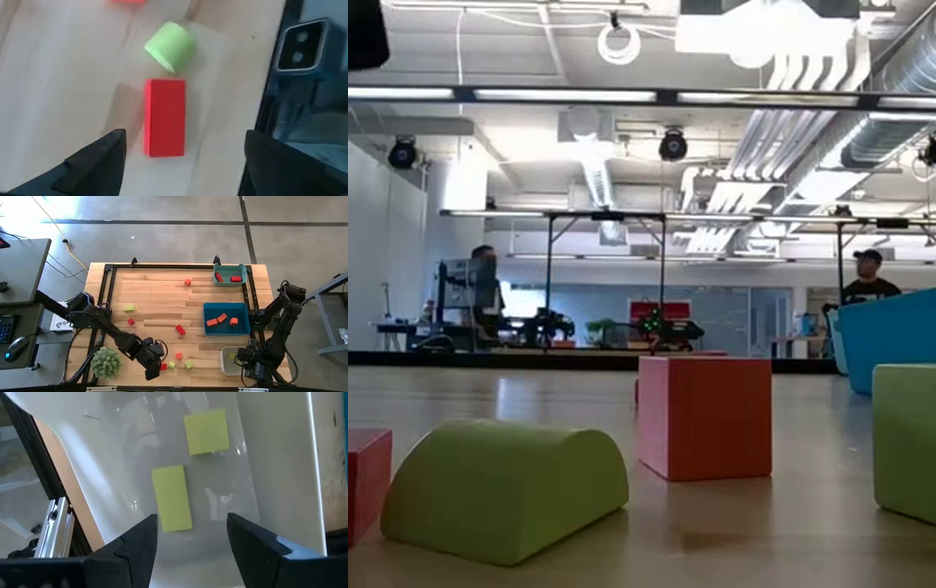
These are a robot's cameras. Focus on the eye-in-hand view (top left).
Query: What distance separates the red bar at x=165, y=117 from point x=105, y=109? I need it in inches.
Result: Approximately 2 inches.
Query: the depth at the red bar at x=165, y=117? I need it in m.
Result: Roughly 0.20 meters.
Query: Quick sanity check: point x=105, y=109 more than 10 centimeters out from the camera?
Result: yes
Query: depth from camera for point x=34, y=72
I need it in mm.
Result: Depth: 184 millimeters.
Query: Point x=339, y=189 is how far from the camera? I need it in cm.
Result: About 6 centimeters.
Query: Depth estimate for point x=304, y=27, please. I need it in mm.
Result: I'd estimate 226 millimeters.
